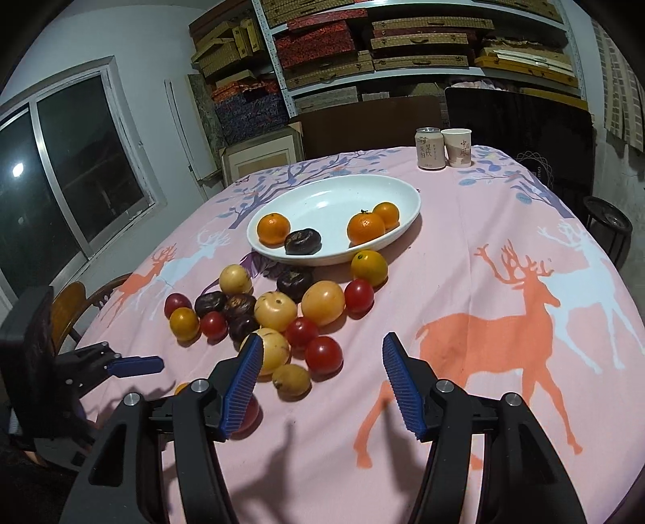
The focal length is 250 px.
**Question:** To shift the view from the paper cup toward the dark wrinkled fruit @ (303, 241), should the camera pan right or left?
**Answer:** left

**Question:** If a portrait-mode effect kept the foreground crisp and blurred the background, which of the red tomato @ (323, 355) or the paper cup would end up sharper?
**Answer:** the red tomato

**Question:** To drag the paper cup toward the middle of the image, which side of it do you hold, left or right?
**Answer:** left

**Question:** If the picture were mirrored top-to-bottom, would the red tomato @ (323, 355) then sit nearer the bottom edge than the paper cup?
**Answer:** no

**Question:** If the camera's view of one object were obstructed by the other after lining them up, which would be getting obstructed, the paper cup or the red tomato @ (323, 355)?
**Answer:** the paper cup

